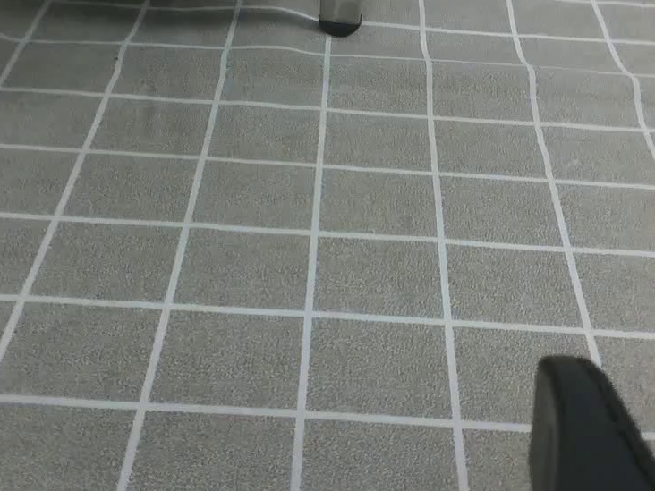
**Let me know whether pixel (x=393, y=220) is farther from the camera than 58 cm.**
No

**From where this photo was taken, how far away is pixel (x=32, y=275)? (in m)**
Approximately 0.254 m

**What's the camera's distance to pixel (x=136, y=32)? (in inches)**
Approximately 14.0 in

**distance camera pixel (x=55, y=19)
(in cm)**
Approximately 35.9 cm

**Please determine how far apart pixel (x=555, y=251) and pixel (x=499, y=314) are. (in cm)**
Approximately 3.5 cm

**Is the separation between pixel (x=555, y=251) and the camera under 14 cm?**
No

